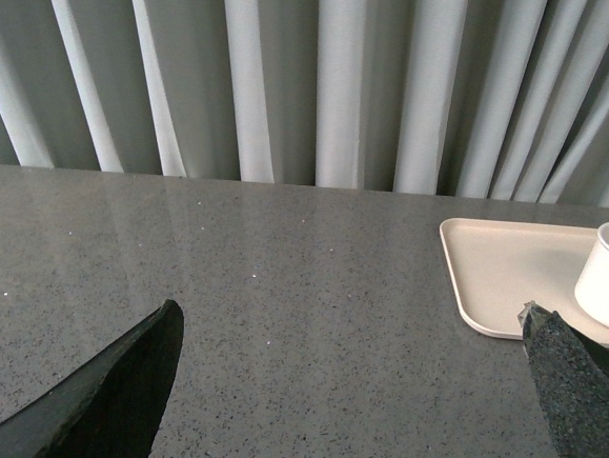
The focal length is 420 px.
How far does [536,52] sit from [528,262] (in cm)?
27.8

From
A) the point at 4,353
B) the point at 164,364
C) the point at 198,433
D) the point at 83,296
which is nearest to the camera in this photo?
the point at 164,364

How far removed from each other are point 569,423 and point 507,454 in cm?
28.5

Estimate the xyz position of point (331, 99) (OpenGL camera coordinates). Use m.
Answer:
(0.040, 0.188, -0.609)

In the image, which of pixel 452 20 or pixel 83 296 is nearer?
pixel 83 296

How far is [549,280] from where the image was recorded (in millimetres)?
489

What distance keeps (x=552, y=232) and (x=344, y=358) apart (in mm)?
381

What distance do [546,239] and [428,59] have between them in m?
0.292

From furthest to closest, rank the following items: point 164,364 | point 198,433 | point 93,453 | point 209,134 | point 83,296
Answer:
1. point 209,134
2. point 83,296
3. point 198,433
4. point 164,364
5. point 93,453

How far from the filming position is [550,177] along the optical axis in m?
0.646

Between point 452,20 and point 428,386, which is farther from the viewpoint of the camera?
point 452,20

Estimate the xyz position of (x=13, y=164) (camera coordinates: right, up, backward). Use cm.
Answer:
(-53.6, 11.8, -77.4)

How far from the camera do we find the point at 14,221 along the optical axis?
59.9cm

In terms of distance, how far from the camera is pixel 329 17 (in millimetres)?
546

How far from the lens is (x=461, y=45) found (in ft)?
1.827

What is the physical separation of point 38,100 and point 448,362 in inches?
29.16

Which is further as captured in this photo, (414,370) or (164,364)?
(414,370)

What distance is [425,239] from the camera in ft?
1.860

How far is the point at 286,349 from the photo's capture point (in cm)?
39.9

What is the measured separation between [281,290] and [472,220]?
30.1 cm

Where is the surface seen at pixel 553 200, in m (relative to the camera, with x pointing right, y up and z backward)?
(0.399, 0.045, -0.659)

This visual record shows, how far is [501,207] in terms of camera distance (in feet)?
2.117

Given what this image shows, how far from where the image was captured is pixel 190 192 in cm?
68.2
